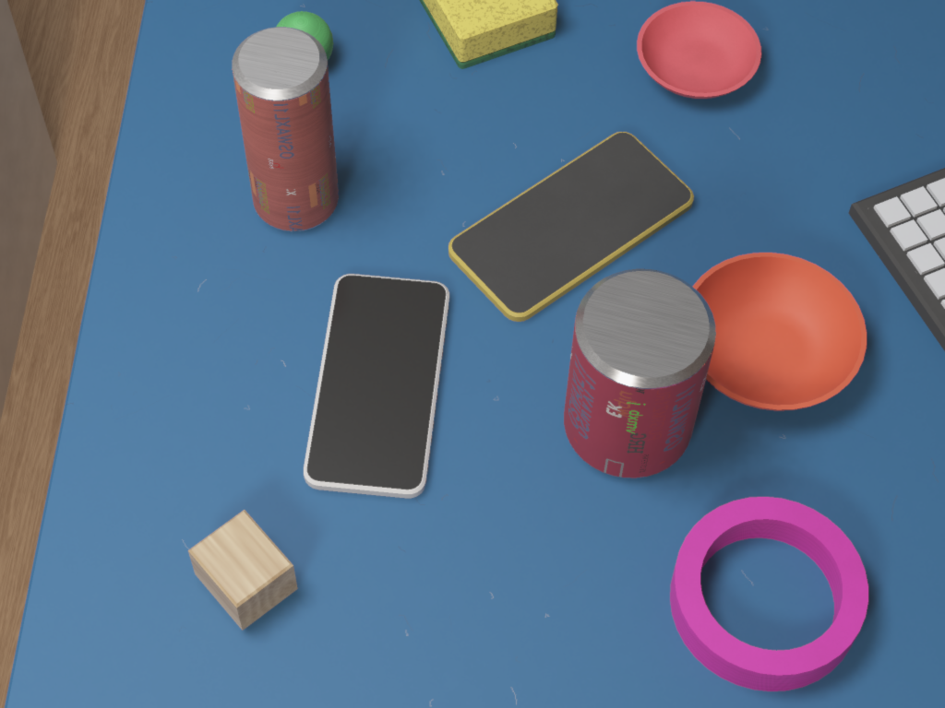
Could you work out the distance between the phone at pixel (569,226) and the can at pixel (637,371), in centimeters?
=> About 19.4 centimetres apart.
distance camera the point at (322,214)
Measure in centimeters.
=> 107.3 centimetres from the camera.
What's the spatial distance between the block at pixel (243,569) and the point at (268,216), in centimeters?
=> It comes to 24.3 centimetres.
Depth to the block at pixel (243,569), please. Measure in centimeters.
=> Close to 92.9 centimetres.
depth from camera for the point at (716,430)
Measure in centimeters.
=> Its depth is about 101.4 centimetres.
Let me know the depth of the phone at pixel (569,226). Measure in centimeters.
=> 107.7 centimetres.
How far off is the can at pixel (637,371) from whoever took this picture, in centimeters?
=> Close to 90.6 centimetres.
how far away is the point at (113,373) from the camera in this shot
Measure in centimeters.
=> Its depth is about 102.8 centimetres.
